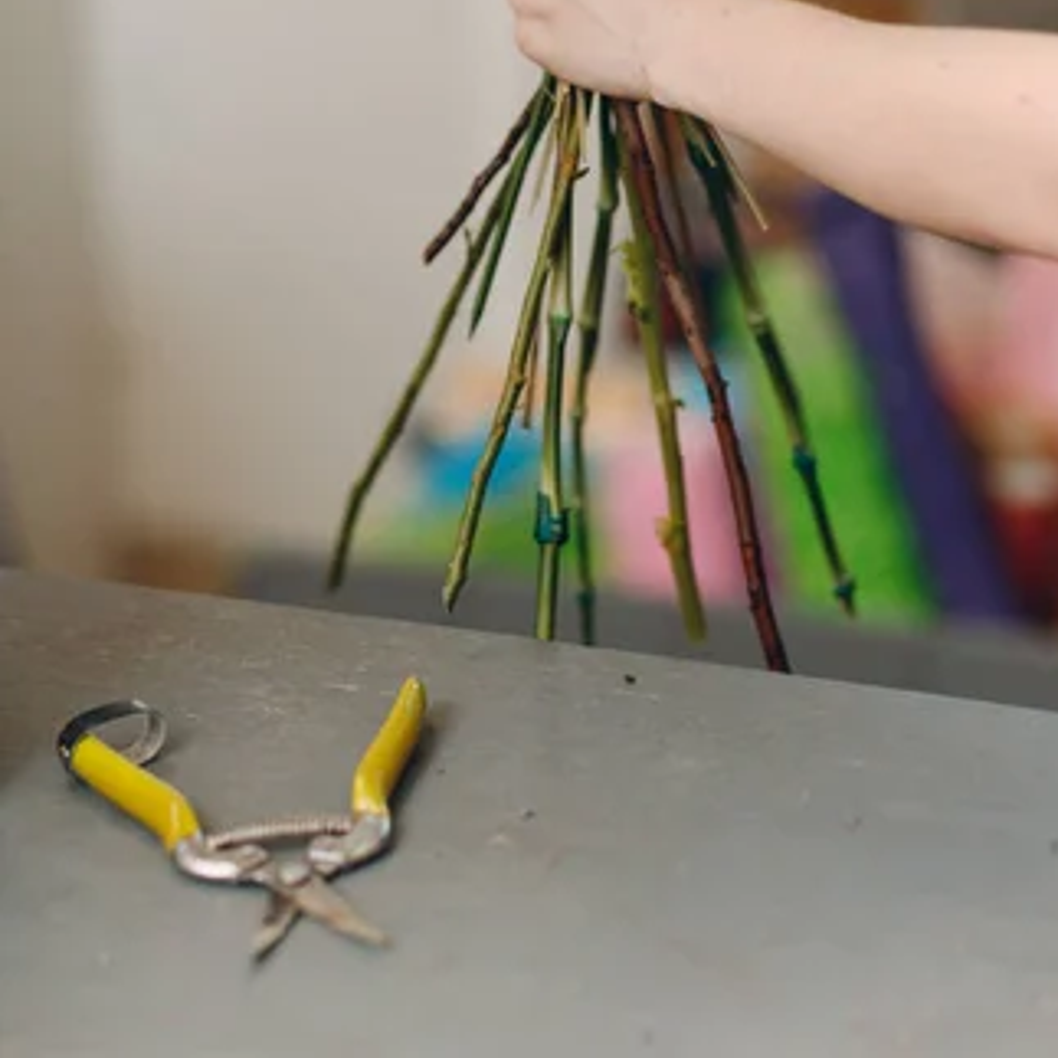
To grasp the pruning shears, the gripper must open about 110 mm.
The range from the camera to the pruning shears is 1149 mm.
